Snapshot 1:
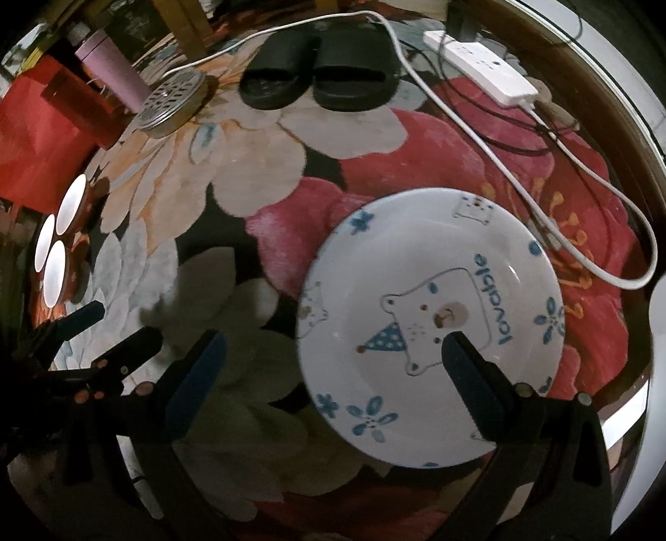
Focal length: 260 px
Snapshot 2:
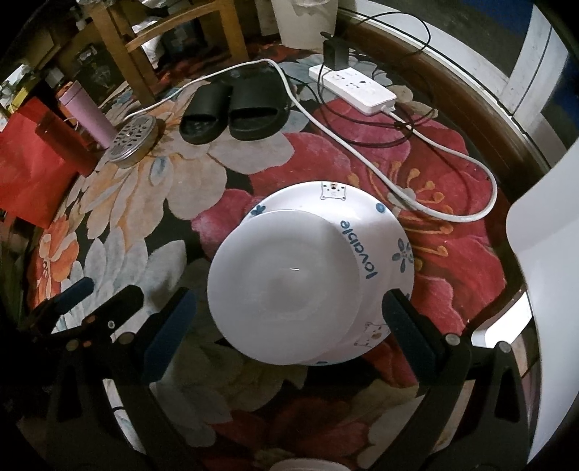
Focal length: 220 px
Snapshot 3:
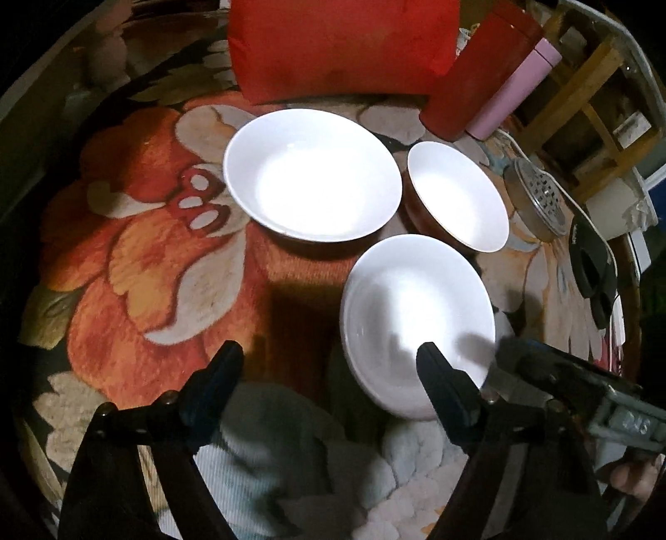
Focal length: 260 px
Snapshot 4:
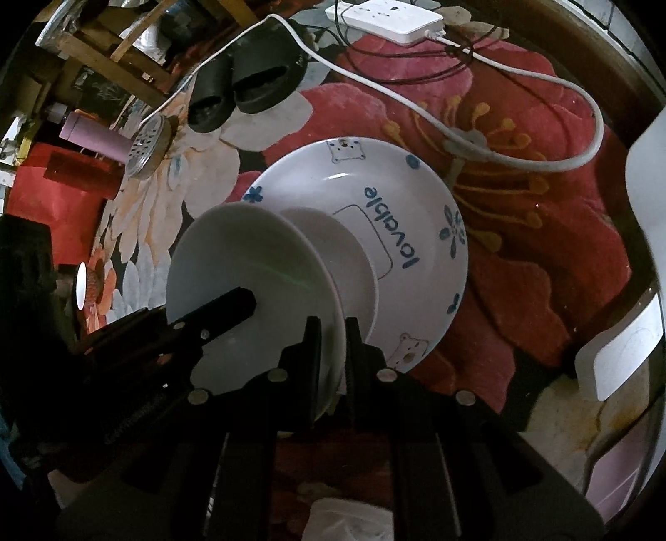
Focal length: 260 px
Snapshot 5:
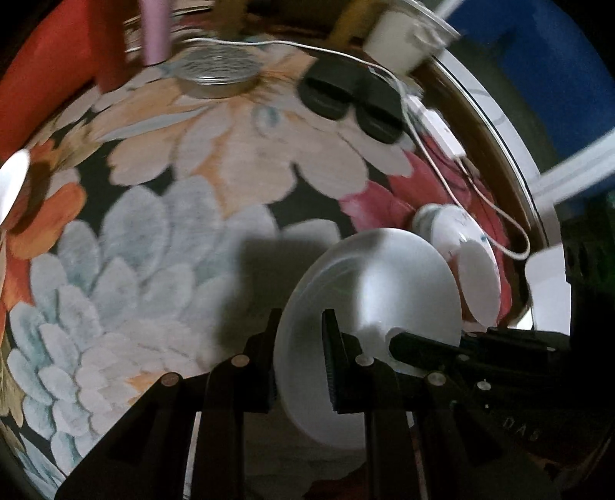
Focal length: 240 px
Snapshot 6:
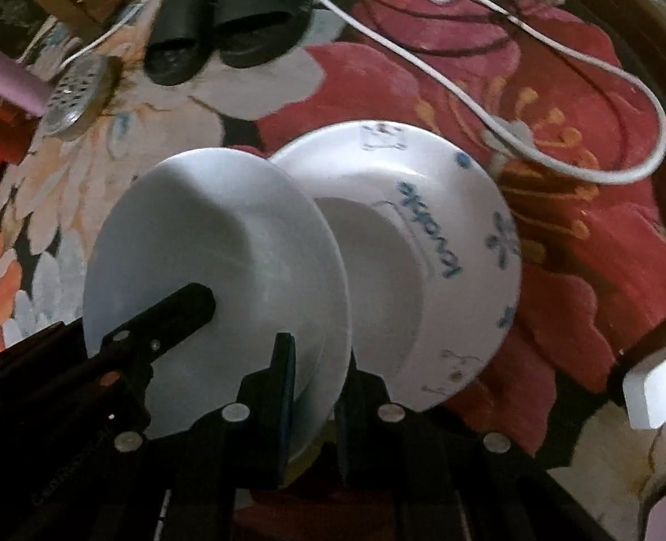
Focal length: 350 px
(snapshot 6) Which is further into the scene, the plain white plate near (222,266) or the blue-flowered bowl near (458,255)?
the blue-flowered bowl
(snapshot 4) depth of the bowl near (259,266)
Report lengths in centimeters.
~14.3 cm
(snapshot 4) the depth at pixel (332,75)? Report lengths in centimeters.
~26.1 cm
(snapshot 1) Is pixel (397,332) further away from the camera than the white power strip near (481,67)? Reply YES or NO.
NO
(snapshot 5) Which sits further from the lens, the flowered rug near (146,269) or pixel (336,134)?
pixel (336,134)
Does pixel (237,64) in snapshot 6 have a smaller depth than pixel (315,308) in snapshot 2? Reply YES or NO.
NO
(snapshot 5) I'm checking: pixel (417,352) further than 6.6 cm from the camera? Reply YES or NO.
YES
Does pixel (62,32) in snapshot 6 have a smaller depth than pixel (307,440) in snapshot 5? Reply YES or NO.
NO
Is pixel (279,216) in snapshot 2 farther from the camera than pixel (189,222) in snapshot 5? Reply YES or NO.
NO
